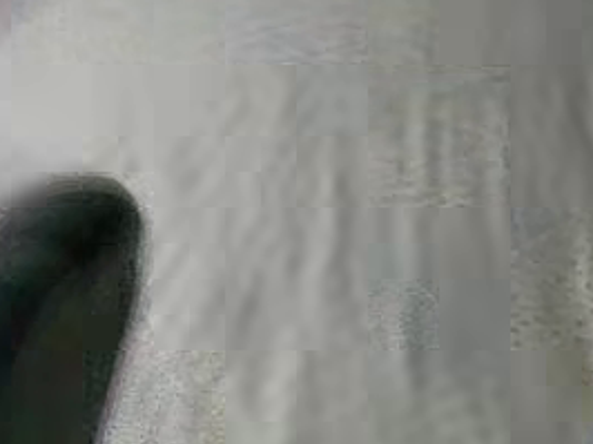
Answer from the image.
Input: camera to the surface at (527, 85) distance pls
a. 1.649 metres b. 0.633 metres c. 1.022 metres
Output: c.
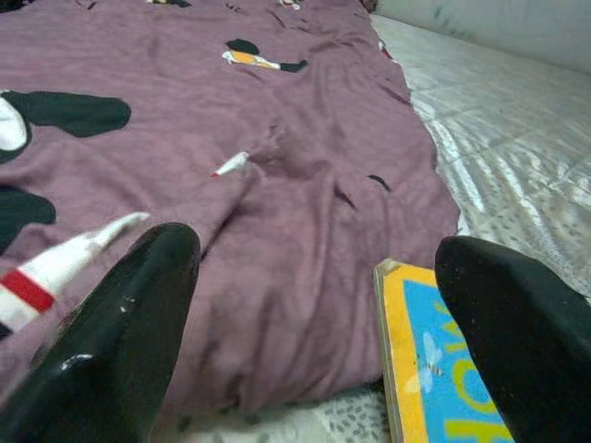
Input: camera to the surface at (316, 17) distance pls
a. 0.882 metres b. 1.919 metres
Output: a.
